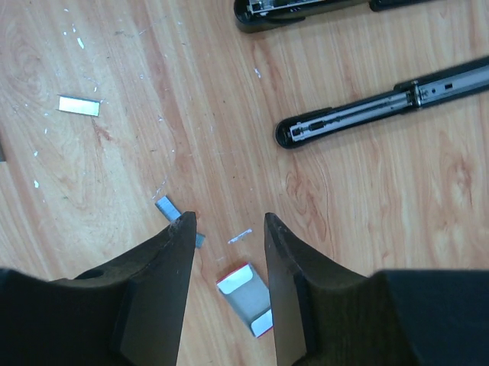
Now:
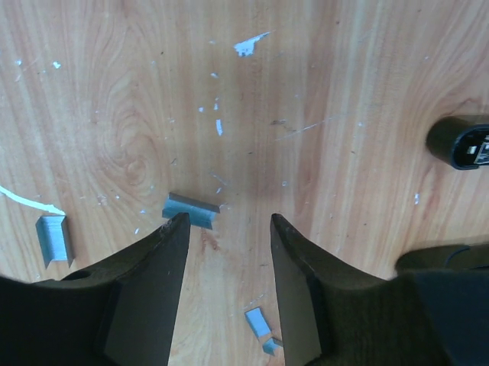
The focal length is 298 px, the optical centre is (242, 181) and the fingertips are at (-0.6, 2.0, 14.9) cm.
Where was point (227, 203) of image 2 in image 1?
[105, 98]
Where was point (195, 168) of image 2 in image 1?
[73, 75]
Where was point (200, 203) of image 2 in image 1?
[85, 100]
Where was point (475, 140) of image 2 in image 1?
out of view
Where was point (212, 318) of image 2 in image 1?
[128, 210]
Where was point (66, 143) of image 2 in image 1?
out of view
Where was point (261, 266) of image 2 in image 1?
[152, 152]
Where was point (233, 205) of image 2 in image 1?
[110, 99]
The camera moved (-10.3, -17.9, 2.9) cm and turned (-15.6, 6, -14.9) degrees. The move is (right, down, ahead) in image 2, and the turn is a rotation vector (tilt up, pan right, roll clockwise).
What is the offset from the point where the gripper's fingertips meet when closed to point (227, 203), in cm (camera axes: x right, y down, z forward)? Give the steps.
Match in image 1: (105, 98)
Lens distortion: small
Without the rotation = (105, 98) rotated by (15.6, -6, 14.9) degrees = (85, -53)
Parallax in y = -53 - 203 = -256 px
Pixels from centre = -53 - 181 = -234 px
Depth = (focal length · move down - pixels from centre · move ahead) / parallax = (298 · (-17.9) - (-234) · 2.9) / (-256) = (-5334.2 - (-678.6)) / (-256) = -4655.6 / (-256) = 18.2 cm
Right of the camera = (x - centre x) · depth / focal length = (227 - 242) · 18.2 / 298 = -0.9 cm
Down from the camera = (y - centre y) · depth / focal length = (203 - 181) · 18.2 / 298 = 1.3 cm
From the fingertips = (right, down, depth) - fingertips = (-0.9, 1.3, 18.2) - (-0.6, 2.0, 14.9) = (-0.3, -0.7, 3.3) cm
Is that point where the fingertips would close? no
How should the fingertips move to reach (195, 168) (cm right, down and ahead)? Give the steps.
Match in image 1: (73, 75)
Lens distortion: small
Without the rotation = (73, 75) rotated by (15.6, -6, 14.9) degrees = (47, -100)
Parallax in y = -100 - 168 = -268 px
Pixels from centre = -100 - 181 = -281 px
Depth = (focal length · move down - pixels from centre · move ahead) / parallax = (298 · (-17.9) - (-281) · 2.9) / (-268) = (-5334.2 - (-814.9)) / (-268) = -4519.3 / (-268) = 16.9 cm
Right of the camera = (x - centre x) · depth / focal length = (195 - 242) · 16.9 / 298 = -2.7 cm
Down from the camera = (y - centre y) · depth / focal length = (168 - 181) · 16.9 / 298 = -0.7 cm
From the fingertips = (right, down, depth) - fingertips = (-2.7, -0.7, 16.9) - (-0.6, 2.0, 14.9) = (-2.1, -2.7, 2.0) cm
Is that point where the fingertips would close? no
